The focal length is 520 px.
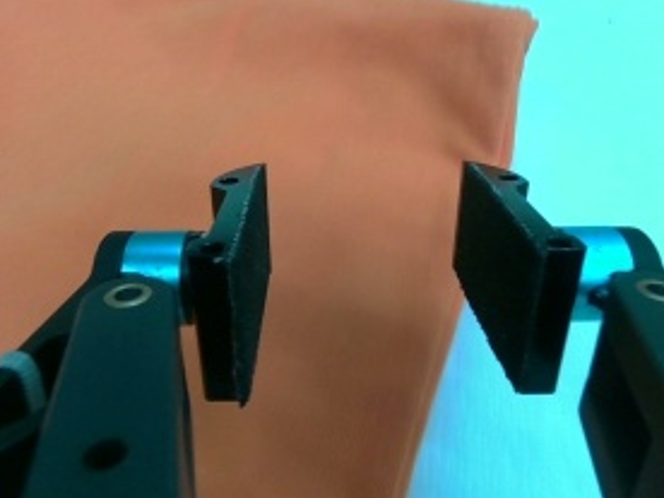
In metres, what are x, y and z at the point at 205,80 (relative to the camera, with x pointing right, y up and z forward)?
(-0.047, 0.062, 0.191)

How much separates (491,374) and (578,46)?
131mm

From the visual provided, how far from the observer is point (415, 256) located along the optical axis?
0.521ft

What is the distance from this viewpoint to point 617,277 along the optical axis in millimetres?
78

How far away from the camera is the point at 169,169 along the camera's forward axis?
173 mm

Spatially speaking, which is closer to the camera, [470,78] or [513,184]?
[513,184]

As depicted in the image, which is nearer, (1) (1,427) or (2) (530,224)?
(1) (1,427)

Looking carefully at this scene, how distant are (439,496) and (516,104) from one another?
0.418 ft

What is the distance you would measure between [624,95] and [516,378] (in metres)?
0.143

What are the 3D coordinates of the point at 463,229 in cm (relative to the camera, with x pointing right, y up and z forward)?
(2.9, 0.4, 11.8)

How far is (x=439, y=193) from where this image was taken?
0.168 metres

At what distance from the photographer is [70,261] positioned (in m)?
0.158

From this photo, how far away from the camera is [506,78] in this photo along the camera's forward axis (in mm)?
179

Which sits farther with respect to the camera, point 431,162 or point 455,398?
point 431,162

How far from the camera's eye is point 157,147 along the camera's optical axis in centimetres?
17.7

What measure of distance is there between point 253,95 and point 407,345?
0.340ft

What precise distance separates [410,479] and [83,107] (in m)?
0.163

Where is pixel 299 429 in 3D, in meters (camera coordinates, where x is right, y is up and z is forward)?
(-0.009, -0.047, 0.138)

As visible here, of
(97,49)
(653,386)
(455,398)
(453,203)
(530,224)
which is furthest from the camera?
(97,49)

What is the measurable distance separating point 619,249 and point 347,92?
0.397 ft

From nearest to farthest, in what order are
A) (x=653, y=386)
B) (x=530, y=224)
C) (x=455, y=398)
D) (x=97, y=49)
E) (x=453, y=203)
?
(x=653, y=386), (x=530, y=224), (x=455, y=398), (x=453, y=203), (x=97, y=49)

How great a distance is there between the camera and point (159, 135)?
0.589 feet

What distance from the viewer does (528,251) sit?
8.4 centimetres
